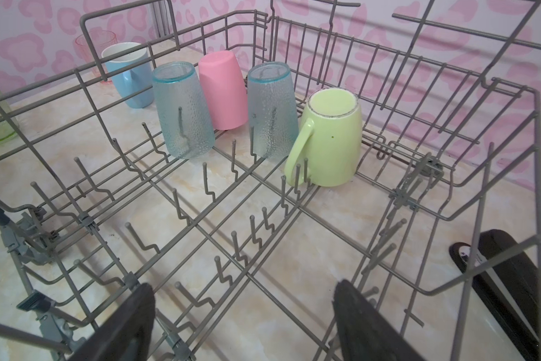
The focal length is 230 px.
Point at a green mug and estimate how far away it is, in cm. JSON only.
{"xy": [328, 139], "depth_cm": 28.3}
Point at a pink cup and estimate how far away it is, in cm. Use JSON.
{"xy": [222, 81], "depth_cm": 36.7}
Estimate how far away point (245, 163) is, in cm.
41.1
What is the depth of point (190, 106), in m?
0.33
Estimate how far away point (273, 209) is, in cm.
34.7
